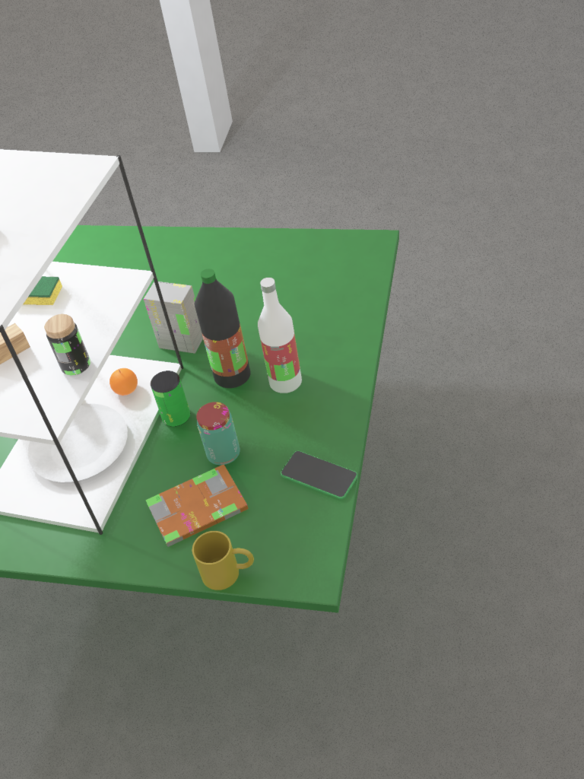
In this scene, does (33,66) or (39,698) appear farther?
(33,66)

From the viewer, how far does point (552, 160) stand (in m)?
3.680

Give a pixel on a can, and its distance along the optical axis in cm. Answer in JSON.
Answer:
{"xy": [170, 398], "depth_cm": 197.2}

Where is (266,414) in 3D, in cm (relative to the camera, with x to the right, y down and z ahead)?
(-5.7, 5.7, 203.5)

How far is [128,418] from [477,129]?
2.485m

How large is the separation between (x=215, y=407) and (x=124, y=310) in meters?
0.277

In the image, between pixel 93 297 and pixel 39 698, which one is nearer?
pixel 93 297

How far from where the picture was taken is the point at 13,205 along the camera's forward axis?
1.669 m

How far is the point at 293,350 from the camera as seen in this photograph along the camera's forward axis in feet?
6.562

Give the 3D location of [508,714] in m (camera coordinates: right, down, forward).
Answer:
(0.521, 0.783, 2.176)

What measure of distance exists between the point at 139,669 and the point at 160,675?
63 mm

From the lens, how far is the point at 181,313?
6.907 ft

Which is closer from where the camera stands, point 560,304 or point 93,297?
point 93,297

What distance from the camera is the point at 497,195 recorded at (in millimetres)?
3569

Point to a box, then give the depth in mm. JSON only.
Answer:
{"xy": [177, 316], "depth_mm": 2116}

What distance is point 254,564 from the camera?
177.3 cm

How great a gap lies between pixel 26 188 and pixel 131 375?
52.8 centimetres

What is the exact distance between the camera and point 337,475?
6.187ft

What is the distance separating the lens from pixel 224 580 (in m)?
1.724
